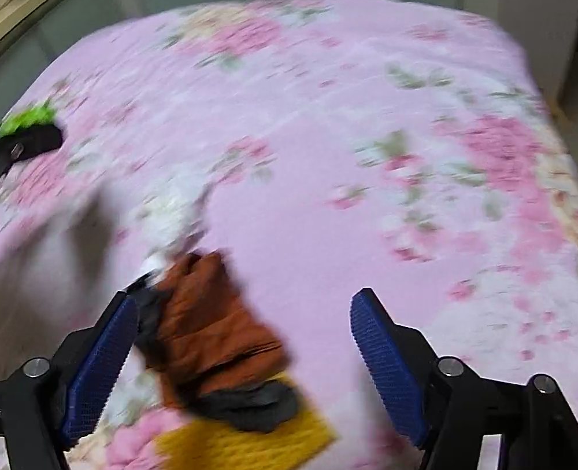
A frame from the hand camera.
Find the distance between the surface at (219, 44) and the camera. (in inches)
14.1
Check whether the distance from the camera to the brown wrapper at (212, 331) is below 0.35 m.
yes
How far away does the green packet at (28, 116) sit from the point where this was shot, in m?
0.176
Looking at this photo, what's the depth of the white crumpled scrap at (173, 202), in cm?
22.4
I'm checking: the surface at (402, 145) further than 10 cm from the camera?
yes
